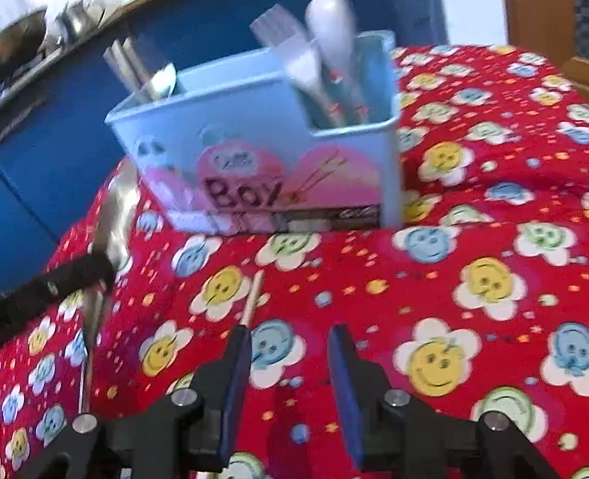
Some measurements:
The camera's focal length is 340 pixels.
<question>How far into the scene is the blue kitchen counter @ (28,176), counting from the camera?</question>
<answer>20.7in</answer>
<question>How far into the scene is the point at (15,239), counting from the camera?</question>
<answer>21.6in</answer>
<question>How far into the scene is the single wooden chopstick @ (252,299), counting from the camera?</question>
<answer>7.7in</answer>
<question>How far into the scene is the point at (544,369), counting from the camera?</question>
<answer>4.5in</answer>
<question>How far into the scene is the point at (444,291), counting from the camera?</question>
<answer>6.4in</answer>
<question>How far into the scene is the point at (17,223), counting from the camera?</question>
<answer>21.3in</answer>
<question>How far is the single wooden chopstick @ (252,299) located from the point at (312,198)?</question>
<answer>2.8in</answer>
